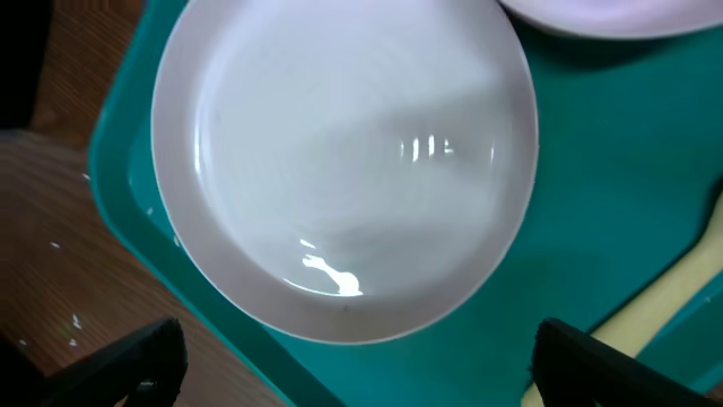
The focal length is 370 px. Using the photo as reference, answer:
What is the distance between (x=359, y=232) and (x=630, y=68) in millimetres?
133

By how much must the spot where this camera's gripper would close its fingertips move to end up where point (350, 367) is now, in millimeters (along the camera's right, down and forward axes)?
(-4, 57, 107)

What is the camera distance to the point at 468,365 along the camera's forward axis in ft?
0.595

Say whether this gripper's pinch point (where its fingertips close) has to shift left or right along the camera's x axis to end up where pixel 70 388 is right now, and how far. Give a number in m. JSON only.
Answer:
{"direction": "left", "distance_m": 0.047}

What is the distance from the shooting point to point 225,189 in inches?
7.94

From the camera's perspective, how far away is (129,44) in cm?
21.8

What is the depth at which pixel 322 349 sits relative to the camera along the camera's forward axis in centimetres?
20.5

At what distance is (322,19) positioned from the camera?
0.570 ft

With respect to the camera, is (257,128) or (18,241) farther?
(18,241)

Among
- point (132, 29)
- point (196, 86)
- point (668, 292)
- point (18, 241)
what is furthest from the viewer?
point (18, 241)

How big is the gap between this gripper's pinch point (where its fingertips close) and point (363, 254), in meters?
0.092

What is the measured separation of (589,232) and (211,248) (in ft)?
0.603

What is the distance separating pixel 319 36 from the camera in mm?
175

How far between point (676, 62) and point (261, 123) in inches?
7.08

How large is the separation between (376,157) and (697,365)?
0.153 metres

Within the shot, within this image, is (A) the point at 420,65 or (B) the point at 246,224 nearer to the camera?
(A) the point at 420,65

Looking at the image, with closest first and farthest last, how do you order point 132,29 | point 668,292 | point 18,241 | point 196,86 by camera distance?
1. point 668,292
2. point 196,86
3. point 132,29
4. point 18,241

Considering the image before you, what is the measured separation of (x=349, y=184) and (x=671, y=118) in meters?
0.135

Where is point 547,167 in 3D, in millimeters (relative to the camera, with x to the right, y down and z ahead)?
(81, -15, 157)

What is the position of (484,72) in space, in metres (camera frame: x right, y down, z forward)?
(0.054, -0.055, 0.156)

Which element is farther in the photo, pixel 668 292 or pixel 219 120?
pixel 219 120

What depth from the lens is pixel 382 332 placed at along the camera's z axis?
17.8 centimetres

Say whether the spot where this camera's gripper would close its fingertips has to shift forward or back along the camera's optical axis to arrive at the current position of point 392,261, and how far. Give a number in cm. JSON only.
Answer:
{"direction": "forward", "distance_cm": 8.8}

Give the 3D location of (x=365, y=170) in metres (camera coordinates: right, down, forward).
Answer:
(0.004, -0.016, 0.180)

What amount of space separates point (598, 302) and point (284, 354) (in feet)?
0.537

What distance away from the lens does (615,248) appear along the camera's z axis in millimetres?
153

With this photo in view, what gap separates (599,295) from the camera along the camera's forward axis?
0.519 ft
